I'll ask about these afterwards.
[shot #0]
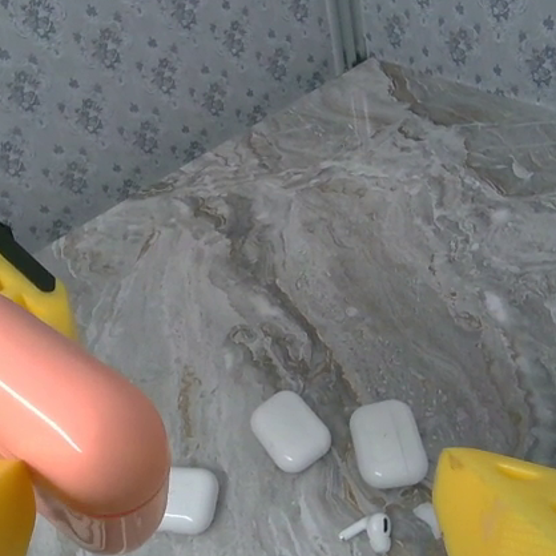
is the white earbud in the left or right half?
Right

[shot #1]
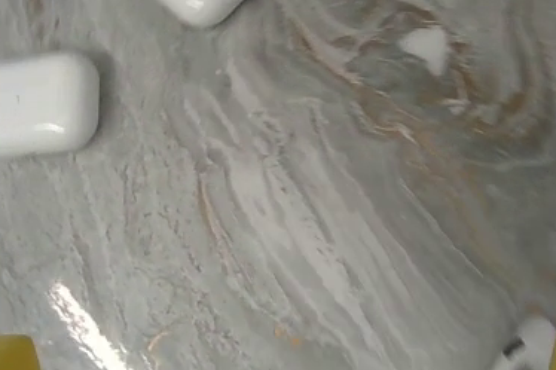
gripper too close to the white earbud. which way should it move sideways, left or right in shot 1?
Left

